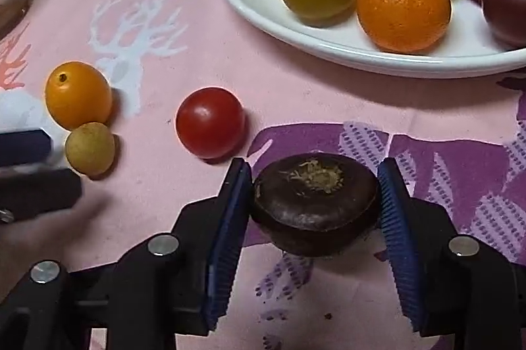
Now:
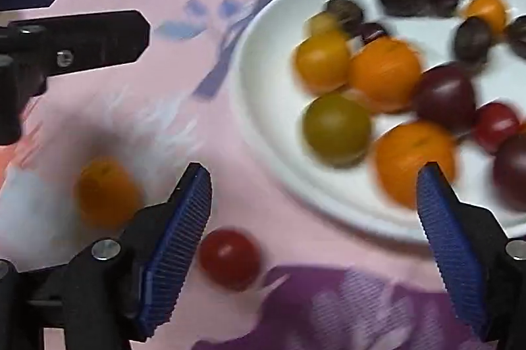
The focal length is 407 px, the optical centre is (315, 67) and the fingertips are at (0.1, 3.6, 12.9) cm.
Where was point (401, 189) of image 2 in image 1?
[389, 25]
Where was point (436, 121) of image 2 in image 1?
out of view
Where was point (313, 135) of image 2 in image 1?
out of view
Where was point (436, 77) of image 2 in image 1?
out of view
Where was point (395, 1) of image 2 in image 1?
out of view
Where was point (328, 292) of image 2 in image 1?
[322, 150]
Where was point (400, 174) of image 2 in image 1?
[387, 9]
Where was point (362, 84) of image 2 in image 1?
out of view
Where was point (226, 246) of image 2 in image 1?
[207, 103]
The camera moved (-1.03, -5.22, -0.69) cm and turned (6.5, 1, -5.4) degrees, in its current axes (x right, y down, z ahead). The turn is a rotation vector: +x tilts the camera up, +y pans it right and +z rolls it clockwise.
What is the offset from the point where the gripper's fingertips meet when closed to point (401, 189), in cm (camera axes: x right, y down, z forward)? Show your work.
Match in image 1: (389, 25)
Lens distortion: small
With the camera's turn undone = (389, 25) rotated by (-6.5, -1, 5.4) degrees = (383, 78)
Parallax in y = 78 - 189 = -111 px
Pixels from centre = 78 - 67 = 11 px
Depth = (focal length * move down - pixels from centre * move ahead) / parallax = (407 * (-5.22) - 11 * (-0.69)) / (-111) = (-2124.54 - (-7.59)) / (-111) = -2116.95 / (-111) = 19.1 cm
Right of the camera: about 4.2 cm
Down from the camera: about 6.0 cm
Offset = (right, down, depth) - fingertips = (4.2, 6.0, 19.1) - (0.1, 3.6, 12.9) = (4.1, 2.4, 6.2) cm
Would the fingertips close on that exact spot? no
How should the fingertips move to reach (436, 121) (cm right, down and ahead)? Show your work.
Match in image 1: out of view, so can't triangulate
Depth by eye: about 20.5 cm
Right of the camera: about 6.4 cm
Down from the camera: about 2.8 cm
Offset = (right, down, depth) - fingertips = (6.4, 2.8, 20.5) - (0.1, 3.6, 12.9) = (6.3, -0.8, 7.6) cm
Would the fingertips close on that exact spot? no
